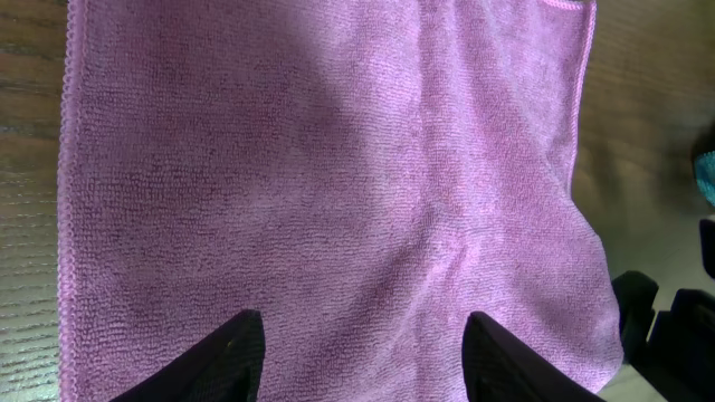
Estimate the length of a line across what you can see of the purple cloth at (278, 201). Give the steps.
Real span ~ 26.0 cm
Endpoints: (59, 201), (571, 201)
Apparent span = 571 - 59 = 512 px
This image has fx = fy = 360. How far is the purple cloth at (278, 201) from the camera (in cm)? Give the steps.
Distance from the camera = focal length * real span / apparent span = 360 * 26.0 / 512 = 18.3 cm
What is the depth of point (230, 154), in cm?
15.0
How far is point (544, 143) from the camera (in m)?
0.239
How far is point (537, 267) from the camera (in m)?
0.233
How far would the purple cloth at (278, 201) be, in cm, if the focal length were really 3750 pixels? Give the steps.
Distance from the camera = focal length * real span / apparent span = 3750 * 26.0 / 512 = 190.4 cm
